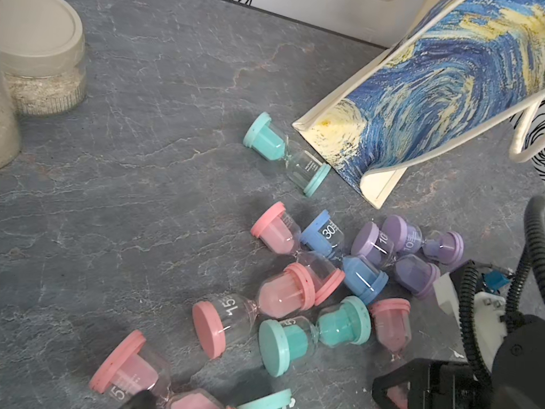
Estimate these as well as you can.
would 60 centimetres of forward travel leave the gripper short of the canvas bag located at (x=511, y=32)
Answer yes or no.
no
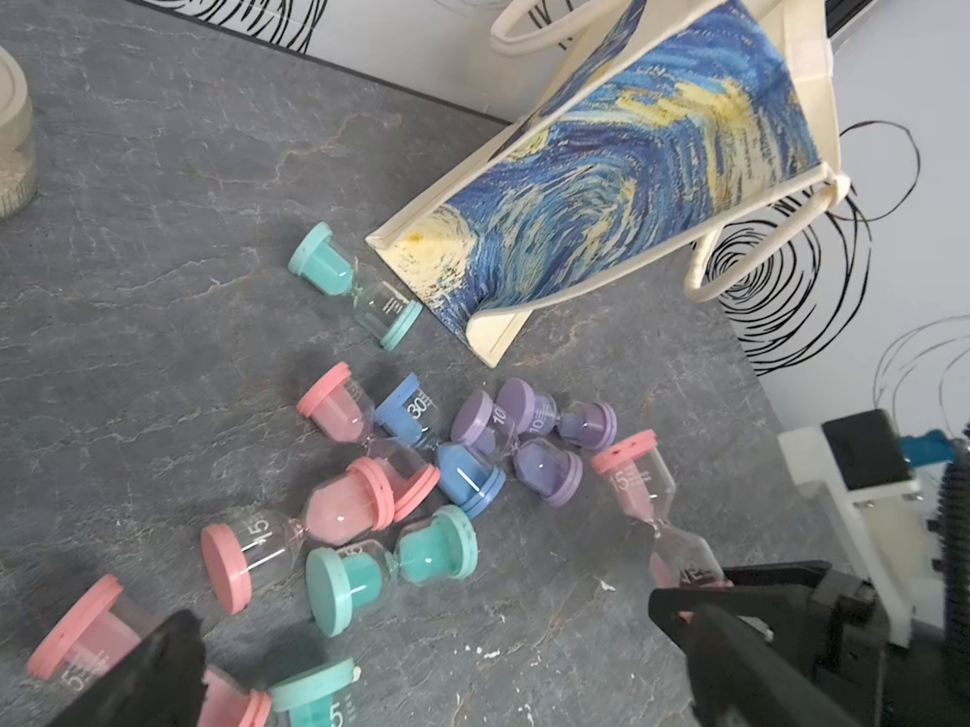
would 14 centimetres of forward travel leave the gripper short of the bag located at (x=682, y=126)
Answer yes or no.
yes
